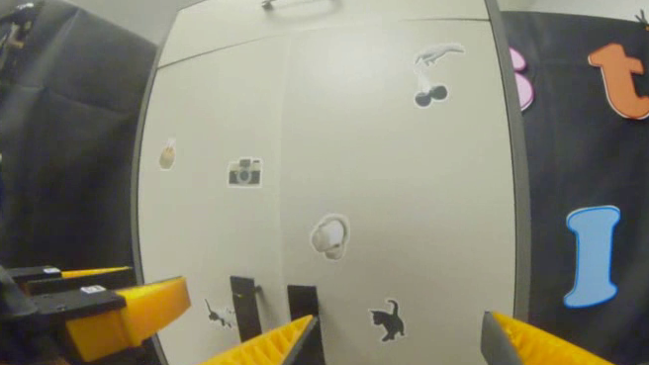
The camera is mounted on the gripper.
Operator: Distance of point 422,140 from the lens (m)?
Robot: roughly 0.306 meters
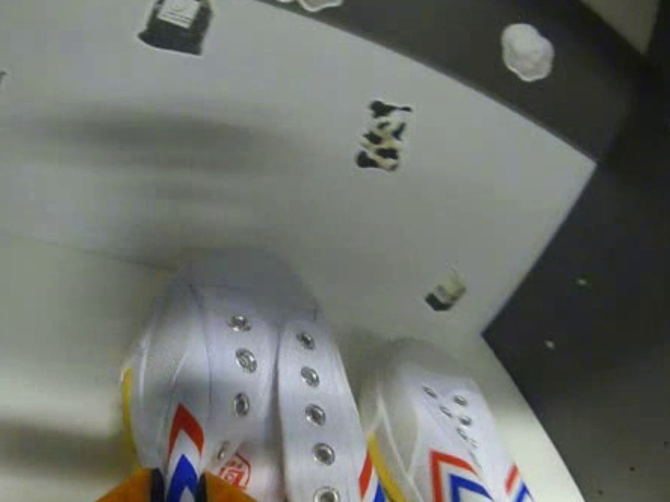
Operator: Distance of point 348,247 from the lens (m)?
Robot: roughly 0.333 meters
